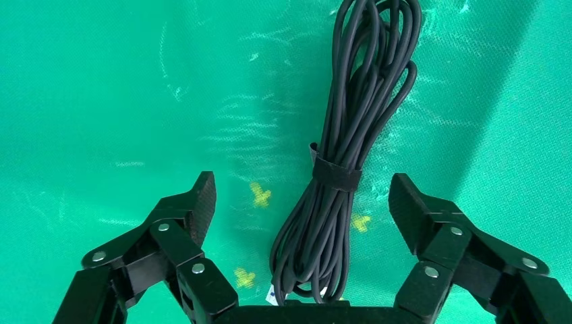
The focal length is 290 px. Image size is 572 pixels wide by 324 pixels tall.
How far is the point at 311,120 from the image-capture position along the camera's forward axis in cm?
16.8

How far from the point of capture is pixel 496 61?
15.3cm

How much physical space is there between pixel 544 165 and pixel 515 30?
7.6cm

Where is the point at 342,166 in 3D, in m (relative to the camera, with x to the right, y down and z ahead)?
(0.028, 0.000, 0.148)

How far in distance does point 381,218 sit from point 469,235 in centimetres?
7.7

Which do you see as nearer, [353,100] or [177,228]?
[177,228]

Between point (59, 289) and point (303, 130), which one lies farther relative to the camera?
point (59, 289)

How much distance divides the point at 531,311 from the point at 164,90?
18.4cm

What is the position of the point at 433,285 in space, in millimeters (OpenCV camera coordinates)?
(40, 33, 80)

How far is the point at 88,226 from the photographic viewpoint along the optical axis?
19.6cm

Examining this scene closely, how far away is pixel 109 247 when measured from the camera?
3.95 inches

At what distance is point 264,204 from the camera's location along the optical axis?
18.4 cm

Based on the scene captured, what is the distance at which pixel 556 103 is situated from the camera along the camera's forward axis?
15.6 centimetres

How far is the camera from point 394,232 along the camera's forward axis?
0.596 ft

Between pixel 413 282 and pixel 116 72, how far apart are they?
182 millimetres

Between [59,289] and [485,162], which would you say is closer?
[485,162]

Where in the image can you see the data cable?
(336, 176)

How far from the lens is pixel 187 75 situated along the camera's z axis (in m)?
0.166
